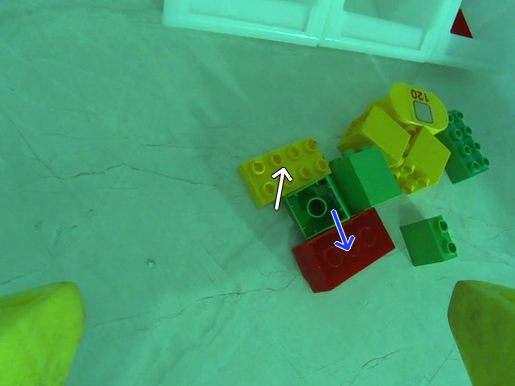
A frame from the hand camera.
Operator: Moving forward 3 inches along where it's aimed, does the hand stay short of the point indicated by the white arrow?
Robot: Yes
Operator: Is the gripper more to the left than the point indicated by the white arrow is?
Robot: Yes
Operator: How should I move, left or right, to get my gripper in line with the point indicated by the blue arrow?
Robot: Right
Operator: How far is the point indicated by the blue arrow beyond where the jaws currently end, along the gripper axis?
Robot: Approximately 4.7 inches
